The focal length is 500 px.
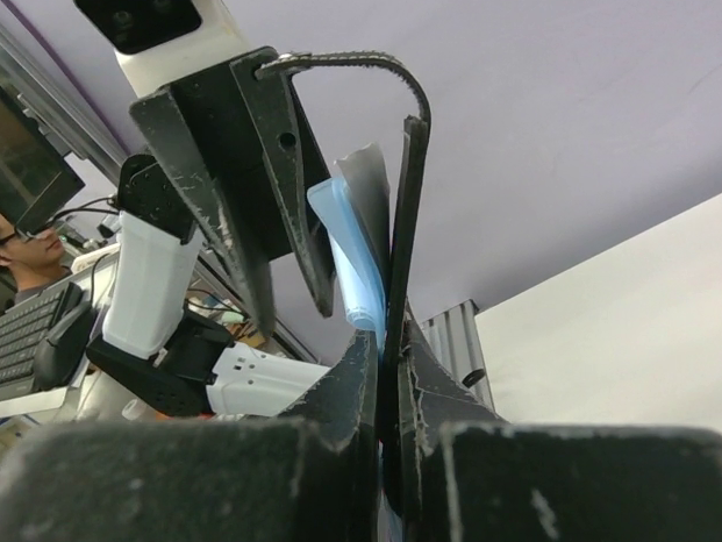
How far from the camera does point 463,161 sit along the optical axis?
0.692 m

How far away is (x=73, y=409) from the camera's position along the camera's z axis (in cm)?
55.0

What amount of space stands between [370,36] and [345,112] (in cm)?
9.9

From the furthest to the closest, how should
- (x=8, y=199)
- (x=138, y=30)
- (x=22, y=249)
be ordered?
(x=22, y=249) → (x=8, y=199) → (x=138, y=30)

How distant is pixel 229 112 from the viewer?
0.239 meters

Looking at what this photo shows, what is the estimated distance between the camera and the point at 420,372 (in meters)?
0.101

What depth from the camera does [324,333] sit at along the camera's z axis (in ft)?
2.837

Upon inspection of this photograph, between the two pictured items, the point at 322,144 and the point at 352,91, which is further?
the point at 322,144

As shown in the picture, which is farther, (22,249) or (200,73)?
(22,249)

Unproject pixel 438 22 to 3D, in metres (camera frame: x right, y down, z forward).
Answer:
(0.095, -0.300, 0.600)

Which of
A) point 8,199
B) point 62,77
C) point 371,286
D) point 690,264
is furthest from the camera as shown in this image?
point 8,199

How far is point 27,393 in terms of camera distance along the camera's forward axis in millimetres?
610

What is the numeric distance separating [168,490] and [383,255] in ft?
0.312

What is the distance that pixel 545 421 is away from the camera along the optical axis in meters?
0.557

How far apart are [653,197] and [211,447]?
0.798m

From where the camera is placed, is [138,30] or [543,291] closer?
[138,30]

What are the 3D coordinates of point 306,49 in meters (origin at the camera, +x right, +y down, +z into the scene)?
(-0.067, -0.275, 0.629)

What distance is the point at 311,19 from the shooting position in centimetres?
61.0

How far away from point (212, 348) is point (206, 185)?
340mm

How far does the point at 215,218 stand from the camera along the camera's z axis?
0.731 feet

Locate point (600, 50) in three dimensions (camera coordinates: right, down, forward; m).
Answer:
(0.296, -0.273, 0.600)

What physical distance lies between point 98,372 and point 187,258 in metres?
0.230

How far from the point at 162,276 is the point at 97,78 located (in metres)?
0.390
